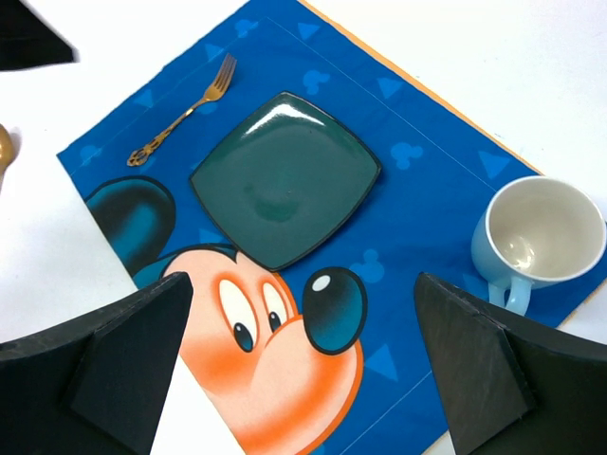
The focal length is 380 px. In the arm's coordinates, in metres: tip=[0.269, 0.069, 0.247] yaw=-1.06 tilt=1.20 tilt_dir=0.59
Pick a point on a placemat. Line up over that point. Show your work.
Placemat: pixel (443, 170)
Spot straight below the gripper: (352, 326)
Error right in the picture: about 0.107 m
Error up in the picture: about 0.164 m
Picture right, in the arm's axes = (cos(yaw), sin(yaw)) = (cos(-1.06), sin(-1.06)) = (0.489, -0.872)
Picture up, in the arm's axes = (-sin(yaw), cos(yaw)) = (0.872, 0.489)
Move = error right * picture right + error up * picture up = 0.107 * (0.489, -0.872) + 0.164 * (0.872, 0.489) = (0.195, -0.013) m
Goal = tip + move = (0.269, 0.069) + (0.195, -0.013) = (0.464, 0.056) m
Distance to move = sqrt(0.195^2 + (-0.013)^2) = 0.195 m
Lined up already (within 0.02 m)? 0.195 >= 0.02, so no
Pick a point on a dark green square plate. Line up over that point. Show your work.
Dark green square plate: pixel (289, 174)
Spot straight below the gripper: (352, 326)
Error right in the picture: about -0.064 m
Error up in the picture: about 0.170 m
Picture right, in the arm's axes = (cos(yaw), sin(yaw)) = (cos(-1.06), sin(-1.06)) = (0.489, -0.872)
Picture up, in the arm's axes = (-sin(yaw), cos(yaw)) = (0.872, 0.489)
Move = error right * picture right + error up * picture up = -0.064 * (0.489, -0.872) + 0.170 * (0.872, 0.489) = (0.117, 0.139) m
Goal = tip + move = (0.269, 0.069) + (0.117, 0.139) = (0.386, 0.208) m
Distance to move = sqrt(0.117^2 + 0.139^2) = 0.182 m
Lined up already (within 0.02 m)? 0.182 >= 0.02, so no
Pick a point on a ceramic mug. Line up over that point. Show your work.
Ceramic mug: pixel (541, 232)
Spot straight below the gripper: (352, 326)
Error right in the picture: about 0.177 m
Error up in the picture: about 0.076 m
Picture right, in the arm's axes = (cos(yaw), sin(yaw)) = (cos(-1.06), sin(-1.06)) = (0.489, -0.872)
Picture up, in the arm's axes = (-sin(yaw), cos(yaw)) = (0.872, 0.489)
Move = error right * picture right + error up * picture up = 0.177 * (0.489, -0.872) + 0.076 * (0.872, 0.489) = (0.153, -0.117) m
Goal = tip + move = (0.269, 0.069) + (0.153, -0.117) = (0.422, -0.048) m
Distance to move = sqrt(0.153^2 + (-0.117)^2) = 0.193 m
Lined up already (within 0.02 m)? 0.193 >= 0.02, so no
